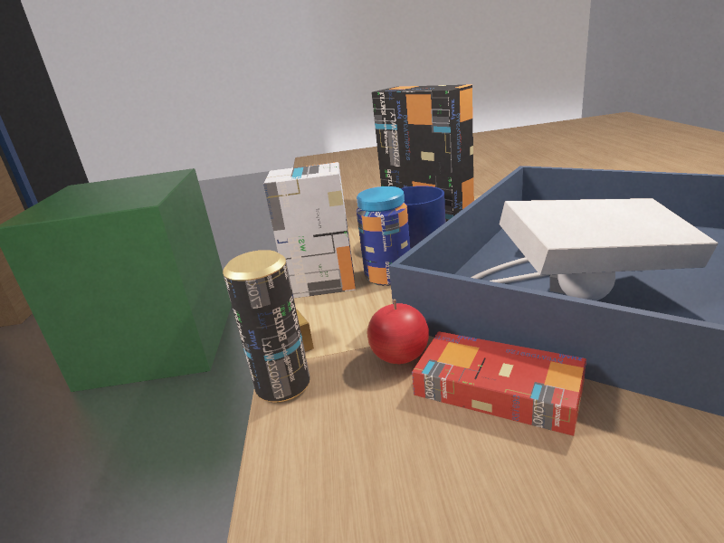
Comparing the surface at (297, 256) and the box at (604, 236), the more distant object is the surface at (297, 256).
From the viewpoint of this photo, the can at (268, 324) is 40 cm away.
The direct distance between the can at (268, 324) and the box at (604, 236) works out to 32 cm.
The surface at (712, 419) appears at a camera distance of 36 cm.
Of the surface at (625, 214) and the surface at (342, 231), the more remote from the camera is the surface at (342, 231).
